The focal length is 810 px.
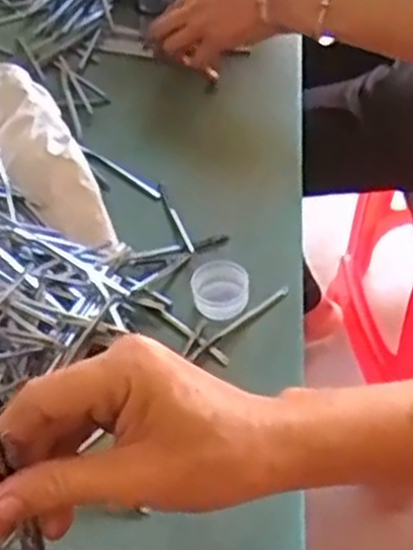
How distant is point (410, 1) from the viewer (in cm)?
61.8

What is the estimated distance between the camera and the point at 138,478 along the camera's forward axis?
319 mm

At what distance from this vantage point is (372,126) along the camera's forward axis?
2.713 ft

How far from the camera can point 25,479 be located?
1.024 ft

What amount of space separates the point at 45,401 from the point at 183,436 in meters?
0.055

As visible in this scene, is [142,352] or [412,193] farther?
[412,193]

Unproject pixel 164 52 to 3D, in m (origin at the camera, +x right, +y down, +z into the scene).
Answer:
(-0.038, -0.207, 0.747)

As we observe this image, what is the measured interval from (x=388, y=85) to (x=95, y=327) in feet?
1.444

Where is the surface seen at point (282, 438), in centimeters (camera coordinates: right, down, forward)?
(3.1, 6.7, 32.9)

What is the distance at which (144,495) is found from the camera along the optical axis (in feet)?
1.052

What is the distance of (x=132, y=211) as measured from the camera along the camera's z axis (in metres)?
0.672

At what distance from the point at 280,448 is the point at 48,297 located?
0.916ft

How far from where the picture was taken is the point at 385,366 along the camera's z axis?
3.577ft

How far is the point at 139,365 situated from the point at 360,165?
58.2 cm

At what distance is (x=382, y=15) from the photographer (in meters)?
0.635

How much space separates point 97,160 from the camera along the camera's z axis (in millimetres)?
697

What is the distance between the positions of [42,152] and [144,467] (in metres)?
0.386

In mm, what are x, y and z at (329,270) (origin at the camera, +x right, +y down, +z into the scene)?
(213, -8, 1391)

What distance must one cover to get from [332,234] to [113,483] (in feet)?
3.552
